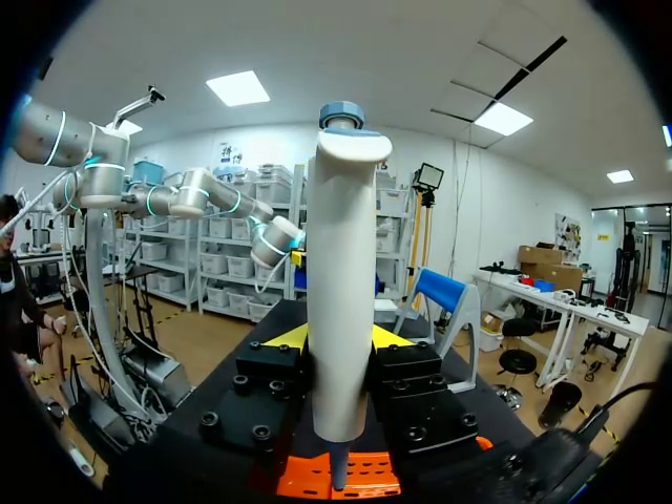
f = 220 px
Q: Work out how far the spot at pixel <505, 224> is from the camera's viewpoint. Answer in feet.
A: 8.8 feet.
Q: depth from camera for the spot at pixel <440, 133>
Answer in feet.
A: 8.5 feet.
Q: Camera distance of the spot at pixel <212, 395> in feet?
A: 1.1 feet.
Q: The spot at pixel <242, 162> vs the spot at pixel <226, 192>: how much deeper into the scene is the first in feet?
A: 6.3 feet.
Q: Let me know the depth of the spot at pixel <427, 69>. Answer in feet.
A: 4.5 feet.
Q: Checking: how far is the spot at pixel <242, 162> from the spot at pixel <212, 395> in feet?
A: 9.9 feet.
